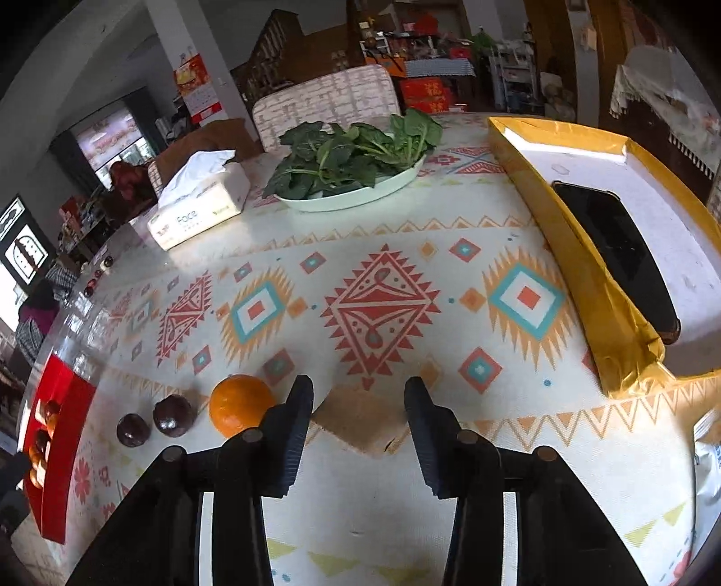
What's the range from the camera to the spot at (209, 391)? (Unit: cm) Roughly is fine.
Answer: 16 centimetres.
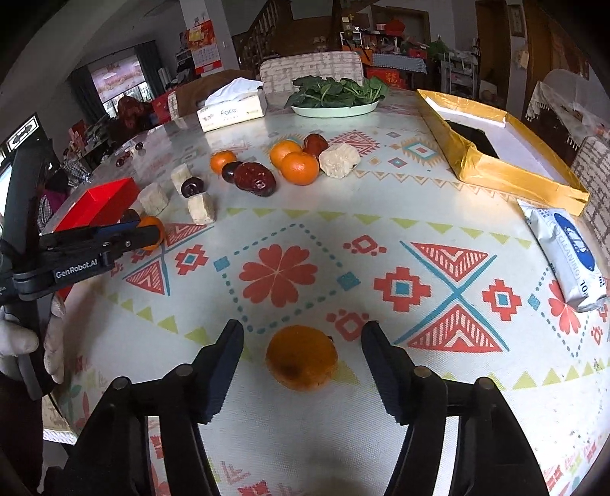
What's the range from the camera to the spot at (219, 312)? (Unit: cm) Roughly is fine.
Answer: 15 centimetres.
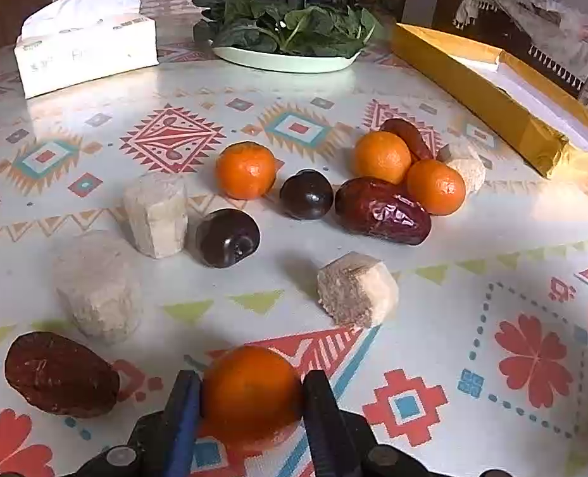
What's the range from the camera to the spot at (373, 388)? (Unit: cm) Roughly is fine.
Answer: 14 centimetres.
